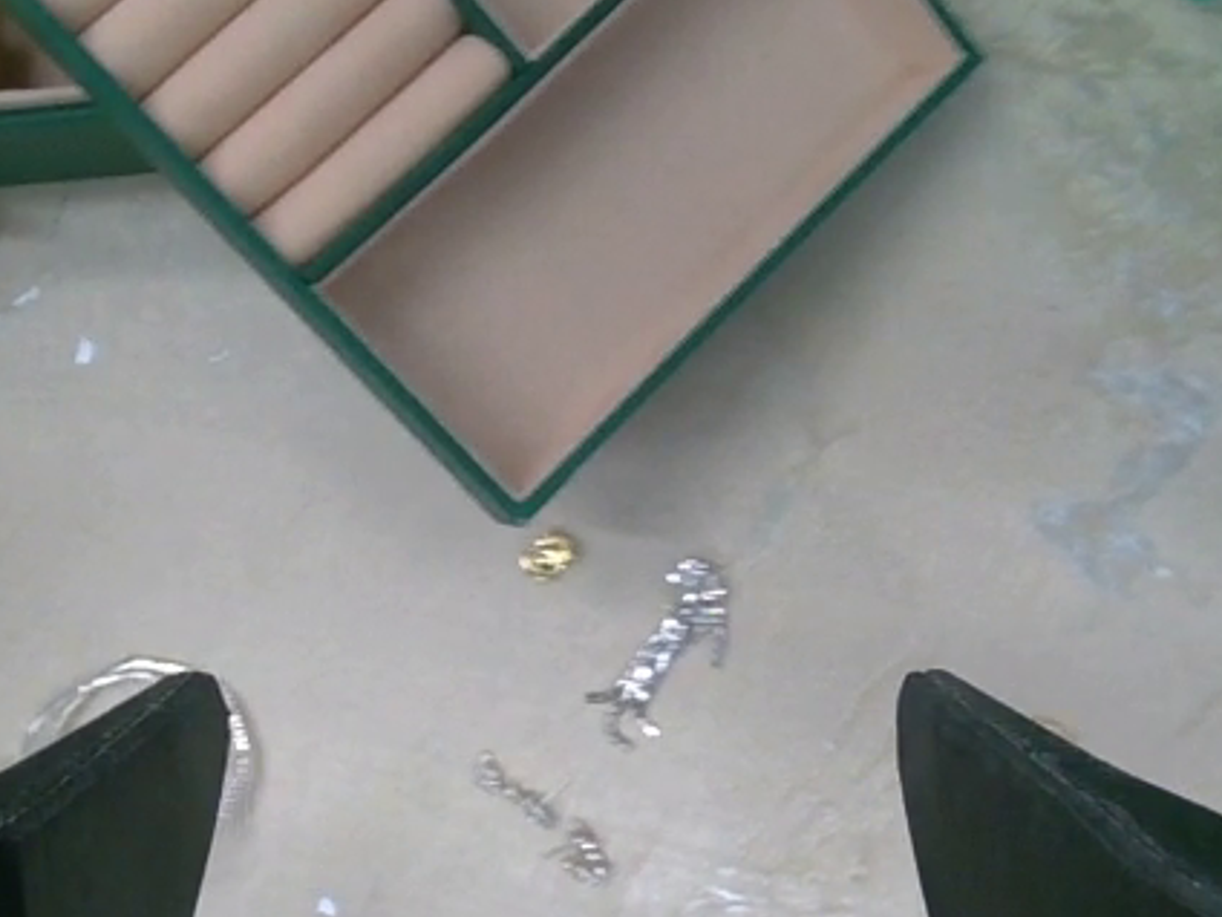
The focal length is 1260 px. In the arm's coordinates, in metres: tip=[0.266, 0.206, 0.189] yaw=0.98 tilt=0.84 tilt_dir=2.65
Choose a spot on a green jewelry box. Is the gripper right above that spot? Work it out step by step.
Green jewelry box: at (517, 85)
Spot straight below the gripper: (635, 583)
Offset right in the picture ≈ -0.021 m
Offset up in the picture ≈ 0.109 m
Picture right, in the arm's axes = (cos(yaw), sin(yaw)) = (cos(0.98), sin(0.98)) = (0.557, 0.830)
Picture up, in the arm's axes = (-sin(yaw), cos(yaw)) = (-0.830, 0.557)
Move = offset right × picture right + offset up × picture up = -0.021 × (0.557, 0.830) + 0.109 × (-0.830, 0.557) = (-0.102, 0.043) m
New position = tip + move = (0.266, 0.206) + (-0.102, 0.043) = (0.164, 0.249) m
Length of the move = √((-0.102)² + 0.043²) = 0.111 m
Lined up (within 0.02 m)? 0.111 ≥ 0.02, so no
